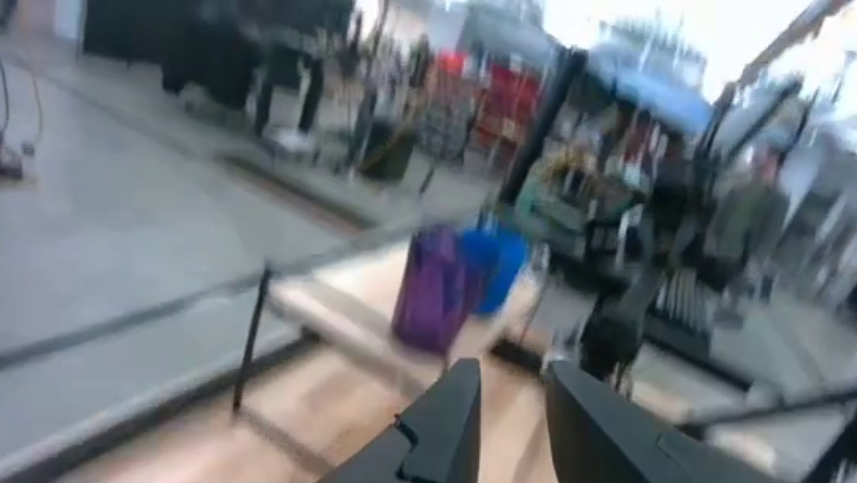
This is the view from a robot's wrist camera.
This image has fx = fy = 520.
In camera coordinates, the tumbler seen at (429, 289) has a depth of 491 millimeters.
The arm's lateral step to align the jaws with the tumbler seen at (429, 289) is 48 millimeters left.
